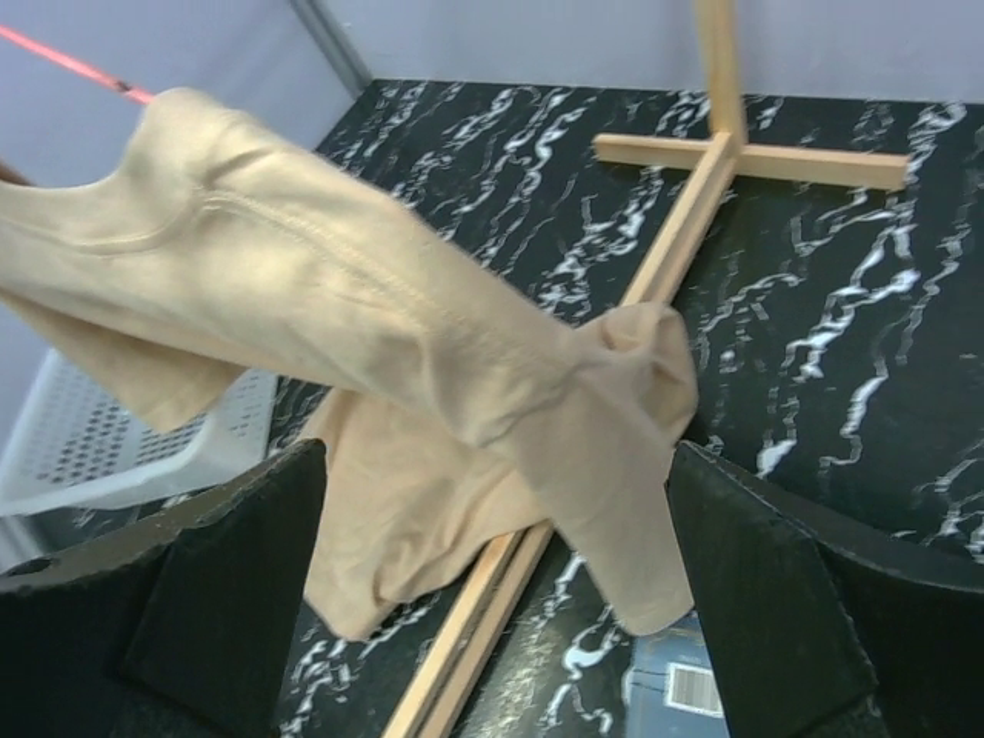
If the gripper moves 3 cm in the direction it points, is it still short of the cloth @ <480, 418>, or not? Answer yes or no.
yes

